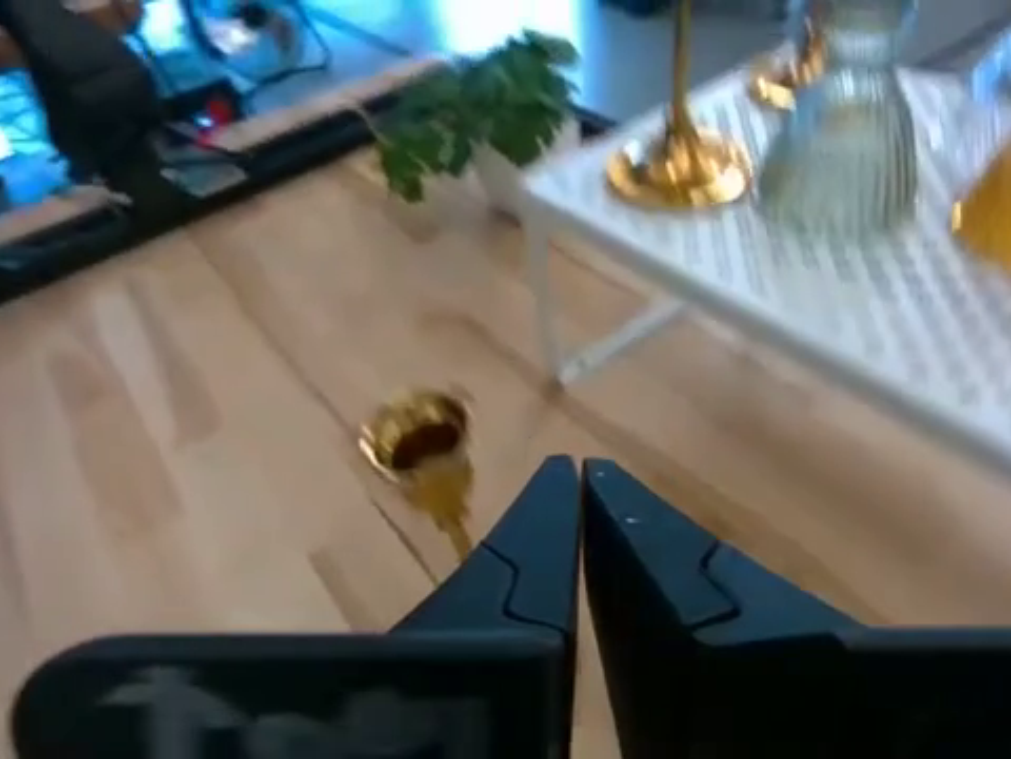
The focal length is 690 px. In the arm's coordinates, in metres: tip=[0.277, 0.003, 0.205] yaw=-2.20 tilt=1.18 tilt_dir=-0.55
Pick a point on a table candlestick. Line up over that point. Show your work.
Table candlestick: at (418, 448)
Where the gripper would land: below the image
Error right in the image ≈ -0.053 m
Error up in the image ≈ 0.063 m
Image right, in the arm's axes = (cos(yaw), sin(yaw)) = (cos(-2.20), sin(-2.20)) = (-0.589, -0.808)
Image up, in the arm's axes = (-sin(yaw), cos(yaw)) = (0.808, -0.589)
Move = error right × image right + error up × image up = -0.053 × (-0.589, -0.808) + 0.063 × (0.808, -0.589) = (0.082, 0.006) m
New position = tip + move = (0.277, 0.003) + (0.082, 0.006) = (0.359, 0.009) m
Distance to move = √(0.082² + 0.006²) = 0.082 m
Lined up to begin with (within 0.02 m)? 0.082 ≥ 0.02, so no
